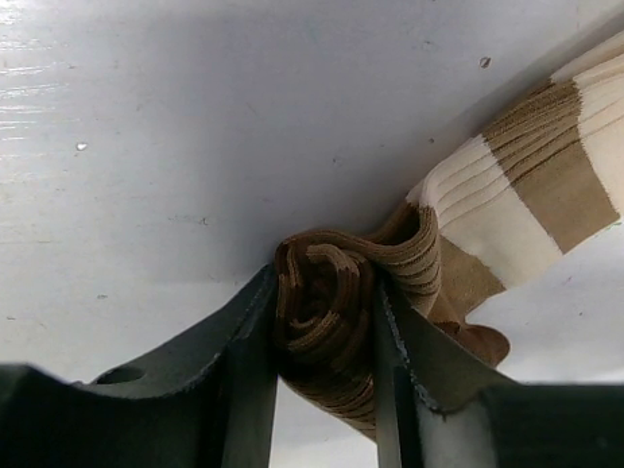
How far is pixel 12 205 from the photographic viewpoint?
0.113 metres

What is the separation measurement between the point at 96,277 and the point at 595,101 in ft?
0.436

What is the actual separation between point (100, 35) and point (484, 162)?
0.093 meters

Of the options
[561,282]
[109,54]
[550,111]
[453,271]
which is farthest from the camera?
[561,282]

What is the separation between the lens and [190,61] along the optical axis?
0.099m

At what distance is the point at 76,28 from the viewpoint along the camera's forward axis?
90 millimetres

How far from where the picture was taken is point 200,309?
0.510 ft

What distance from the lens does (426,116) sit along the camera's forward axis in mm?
123

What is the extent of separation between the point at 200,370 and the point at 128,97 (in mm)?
54

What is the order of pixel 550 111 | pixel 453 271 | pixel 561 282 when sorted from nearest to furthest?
pixel 550 111 → pixel 453 271 → pixel 561 282

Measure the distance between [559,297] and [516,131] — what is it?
4.38 inches

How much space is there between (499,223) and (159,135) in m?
0.097

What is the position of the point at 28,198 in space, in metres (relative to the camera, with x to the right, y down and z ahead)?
(-0.058, -0.007, 0.113)

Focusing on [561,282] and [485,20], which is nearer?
[485,20]

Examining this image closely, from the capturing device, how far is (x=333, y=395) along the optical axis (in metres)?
0.144

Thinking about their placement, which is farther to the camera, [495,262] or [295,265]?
[495,262]

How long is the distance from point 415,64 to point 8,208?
91 mm

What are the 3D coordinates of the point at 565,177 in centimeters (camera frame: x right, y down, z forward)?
(7.2, -1.6, 14.3)

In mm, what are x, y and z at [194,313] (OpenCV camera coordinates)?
(-34, 23, 156)

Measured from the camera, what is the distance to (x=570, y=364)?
10.90 inches

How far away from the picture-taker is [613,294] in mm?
227

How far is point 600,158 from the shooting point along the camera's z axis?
0.142 metres

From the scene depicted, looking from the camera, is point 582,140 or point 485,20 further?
point 582,140
